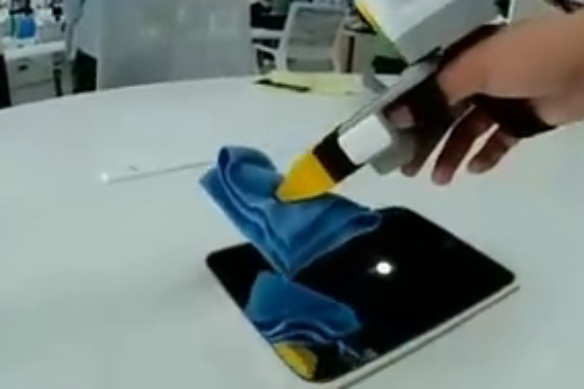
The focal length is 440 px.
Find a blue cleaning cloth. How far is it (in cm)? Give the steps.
Location: (293, 235)
Edges: (204, 176), (336, 247)
Size in the image = √((336 − 204)² + (247 − 176)²) = 150 px
True size ≈ 10.4 cm
Distance = focal length × true size ÷ size in the image = 440 × 10.4 ÷ 150 = 30.5 cm
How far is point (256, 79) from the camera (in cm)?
109.4
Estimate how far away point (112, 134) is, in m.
0.632
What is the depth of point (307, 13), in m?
2.534
